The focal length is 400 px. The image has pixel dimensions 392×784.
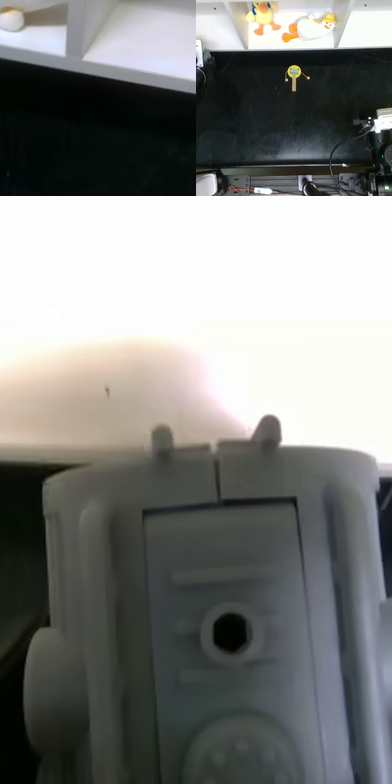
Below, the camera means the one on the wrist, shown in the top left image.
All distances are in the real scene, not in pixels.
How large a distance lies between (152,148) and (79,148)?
66mm

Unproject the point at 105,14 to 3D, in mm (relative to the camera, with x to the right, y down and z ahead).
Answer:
(8, -78, 373)

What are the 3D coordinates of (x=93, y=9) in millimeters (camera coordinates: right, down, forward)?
(-3, -71, 322)

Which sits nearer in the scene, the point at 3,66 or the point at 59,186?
the point at 59,186

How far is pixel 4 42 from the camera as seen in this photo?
33.3 cm

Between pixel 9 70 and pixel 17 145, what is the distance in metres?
0.13

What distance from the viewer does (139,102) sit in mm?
430

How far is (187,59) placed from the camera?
33.5cm

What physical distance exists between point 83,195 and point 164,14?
0.21 m

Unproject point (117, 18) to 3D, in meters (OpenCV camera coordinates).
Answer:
(0.020, -0.079, 0.395)

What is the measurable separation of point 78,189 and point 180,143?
10.8 centimetres

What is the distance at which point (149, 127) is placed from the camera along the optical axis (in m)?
0.39

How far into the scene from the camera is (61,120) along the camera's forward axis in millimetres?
399

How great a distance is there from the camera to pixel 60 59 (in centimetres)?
32.2

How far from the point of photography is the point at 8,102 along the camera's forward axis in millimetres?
418

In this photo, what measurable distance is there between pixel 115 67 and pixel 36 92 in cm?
14.5

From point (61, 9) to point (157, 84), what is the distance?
0.14 metres

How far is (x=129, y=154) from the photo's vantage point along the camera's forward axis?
0.36 metres

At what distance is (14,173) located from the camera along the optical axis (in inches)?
13.39
